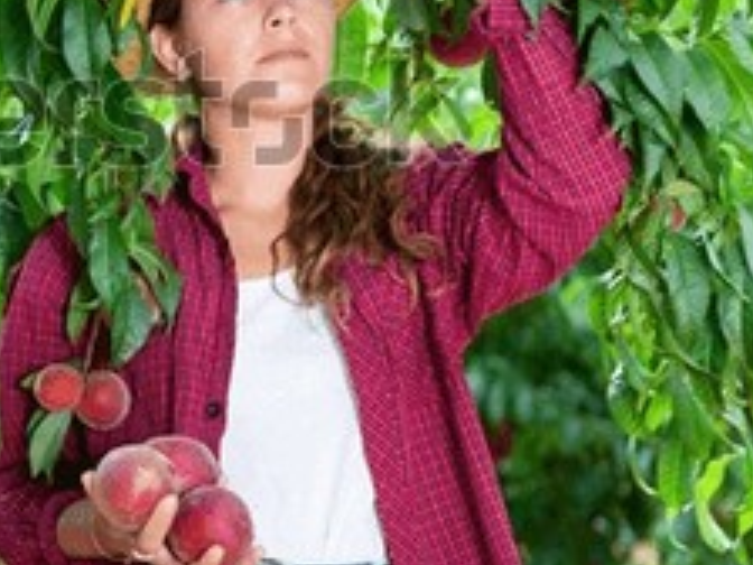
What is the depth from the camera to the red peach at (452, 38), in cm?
400.4
